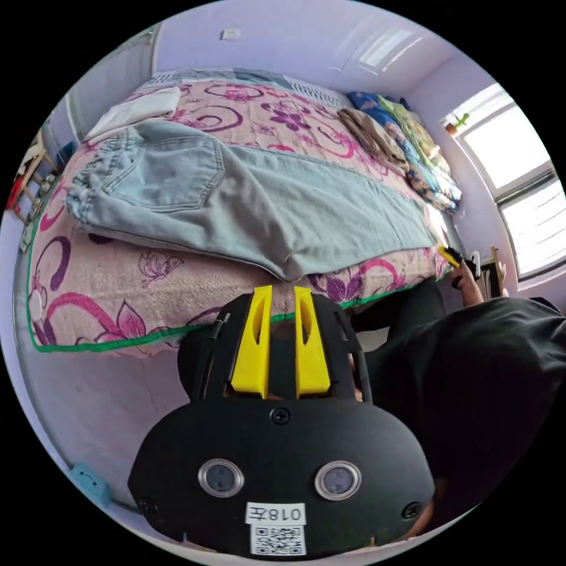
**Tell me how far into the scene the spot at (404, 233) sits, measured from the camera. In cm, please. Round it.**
47 cm

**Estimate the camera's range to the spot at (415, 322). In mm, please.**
450 mm

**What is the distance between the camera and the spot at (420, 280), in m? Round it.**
0.53 m

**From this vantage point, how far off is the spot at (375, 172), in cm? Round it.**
52 cm

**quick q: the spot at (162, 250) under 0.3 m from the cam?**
yes

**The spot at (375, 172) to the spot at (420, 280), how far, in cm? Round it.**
47 cm

